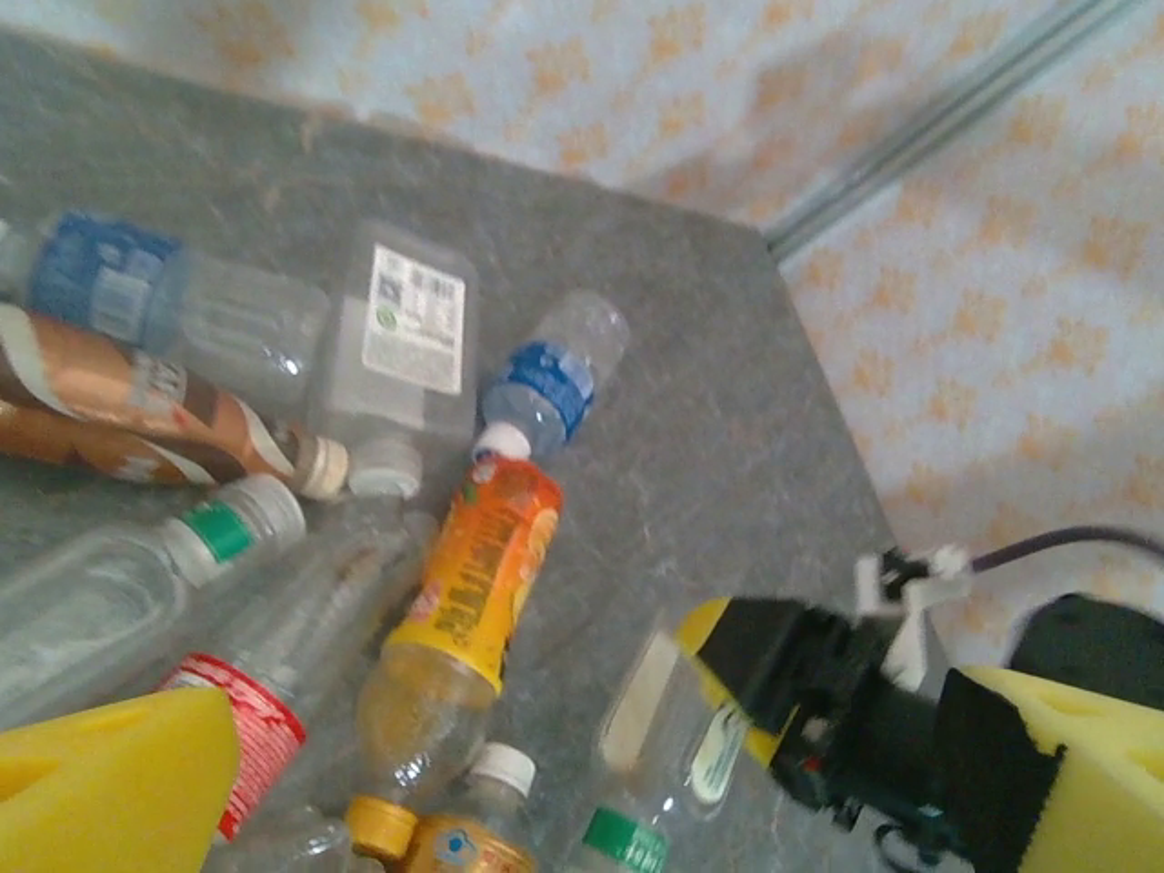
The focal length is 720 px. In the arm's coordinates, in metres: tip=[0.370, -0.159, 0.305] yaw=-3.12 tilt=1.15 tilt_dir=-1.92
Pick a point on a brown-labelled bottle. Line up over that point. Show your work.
Brown-labelled bottle: pixel (128, 411)
Going straight down, the gripper lands at: (146, 827)
Error right in the picture ≈ -0.060 m
Error up in the picture ≈ 0.149 m
Picture right, in the arm's axes = (cos(yaw), sin(yaw)) = (cos(-3.12), sin(-3.12)) = (-1.000, -0.022)
Picture up, in the arm's axes = (-sin(yaw), cos(yaw)) = (0.022, -1.000)
Move = error right × picture right + error up × picture up = -0.060 × (-1.000, -0.022) + 0.149 × (0.022, -1.000) = (0.063, -0.148) m
Goal = tip + move = (0.370, -0.159) + (0.063, -0.148) = (0.433, -0.307) m
Length of the move = √(0.063² + (-0.148)²) = 0.161 m
Already lined up (within 0.02 m)? 0.161 ≥ 0.02, so no
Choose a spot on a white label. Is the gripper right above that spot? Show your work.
White label: pixel (408, 328)
Going straight down, the gripper lands at: (146, 827)
Error right in the picture ≈ 0.055 m
Error up in the picture ≈ 0.254 m
Picture right, in the arm's axes = (cos(yaw), sin(yaw)) = (cos(-3.12), sin(-3.12)) = (-1.000, -0.022)
Picture up, in the arm's axes = (-sin(yaw), cos(yaw)) = (0.022, -1.000)
Move = error right × picture right + error up × picture up = 0.055 × (-1.000, -0.022) + 0.254 × (0.022, -1.000) = (-0.049, -0.255) m
Goal = tip + move = (0.370, -0.159) + (-0.049, -0.255) = (0.321, -0.414) m
Length of the move = √((-0.049)² + (-0.255)²) = 0.260 m
Lined up (within 0.02 m)? 0.260 ≥ 0.02, so no
